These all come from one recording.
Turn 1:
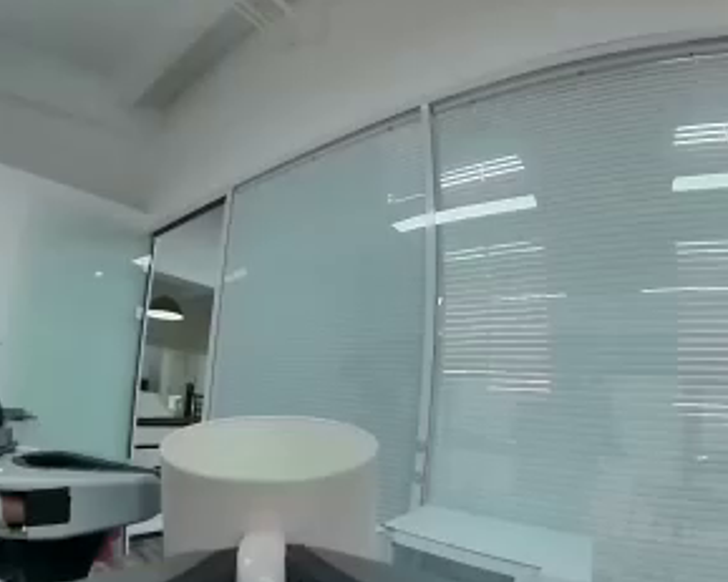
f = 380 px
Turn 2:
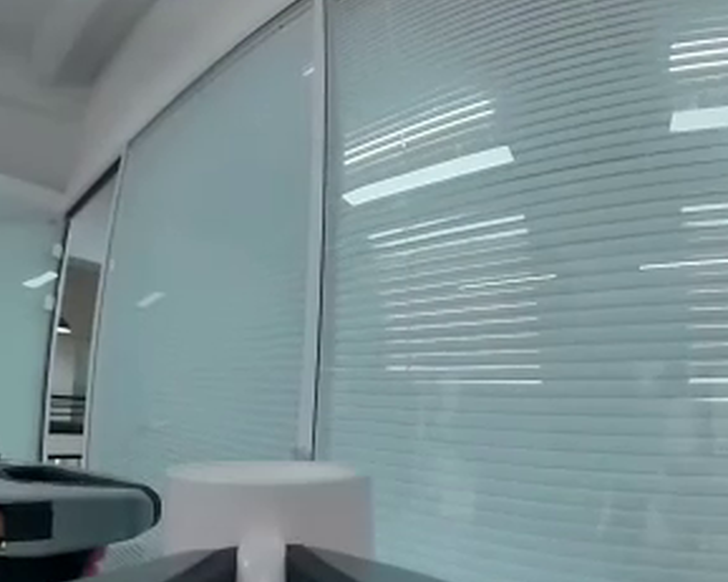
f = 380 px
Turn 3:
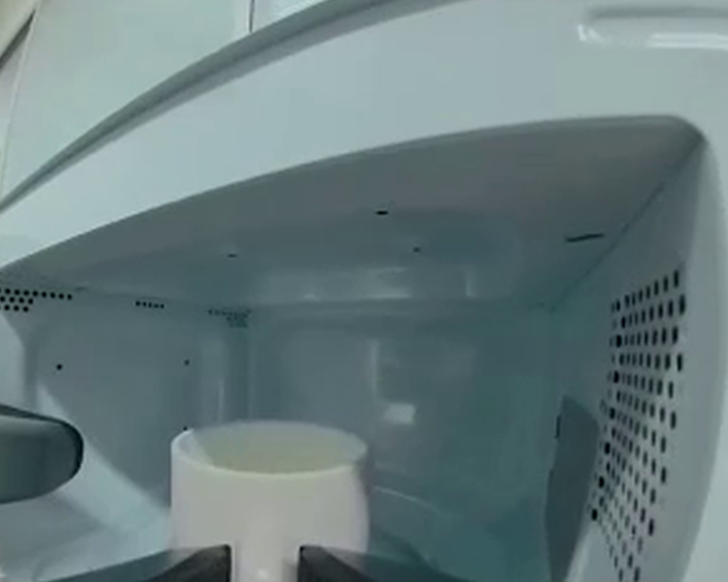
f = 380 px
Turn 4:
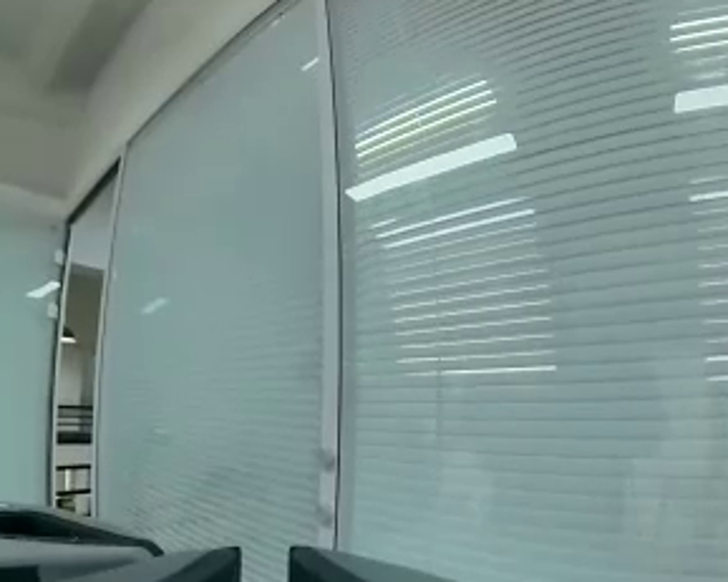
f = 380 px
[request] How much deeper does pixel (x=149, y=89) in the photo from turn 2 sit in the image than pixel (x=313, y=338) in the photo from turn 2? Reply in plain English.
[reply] Roughly 0.94 m farther from the camera.
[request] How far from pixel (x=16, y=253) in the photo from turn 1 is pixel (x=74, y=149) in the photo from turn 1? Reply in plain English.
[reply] Best guess: 0.97 m.
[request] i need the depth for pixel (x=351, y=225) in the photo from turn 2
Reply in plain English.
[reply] I'd say 0.74 m.
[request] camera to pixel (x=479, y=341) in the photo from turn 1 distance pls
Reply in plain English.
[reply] About 1.22 m from the camera.
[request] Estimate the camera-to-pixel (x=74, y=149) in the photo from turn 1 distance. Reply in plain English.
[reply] 2.39 m or so.
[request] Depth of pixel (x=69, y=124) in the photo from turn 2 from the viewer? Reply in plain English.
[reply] That's 2.29 m.
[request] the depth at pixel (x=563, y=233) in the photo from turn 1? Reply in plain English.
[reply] 1.19 m or so.
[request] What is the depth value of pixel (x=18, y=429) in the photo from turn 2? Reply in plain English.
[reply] Roughly 1.60 m from the viewpoint.
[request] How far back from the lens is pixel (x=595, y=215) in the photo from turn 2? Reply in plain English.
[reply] 0.54 m from the camera.
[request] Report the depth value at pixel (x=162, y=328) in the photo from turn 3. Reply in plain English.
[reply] The camera is 0.31 m from pixel (x=162, y=328) in the photo from turn 3.
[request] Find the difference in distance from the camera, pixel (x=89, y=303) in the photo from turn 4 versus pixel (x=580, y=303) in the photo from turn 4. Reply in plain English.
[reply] The gap is 1.46 m.
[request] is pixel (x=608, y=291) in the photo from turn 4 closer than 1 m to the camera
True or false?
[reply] true
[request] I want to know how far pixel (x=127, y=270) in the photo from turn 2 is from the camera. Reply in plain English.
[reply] It's 1.28 m away.
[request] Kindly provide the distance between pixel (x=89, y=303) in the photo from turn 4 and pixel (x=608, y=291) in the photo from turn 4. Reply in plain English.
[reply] Approximately 2.47 m.
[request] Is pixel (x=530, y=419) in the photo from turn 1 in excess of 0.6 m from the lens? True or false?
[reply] true
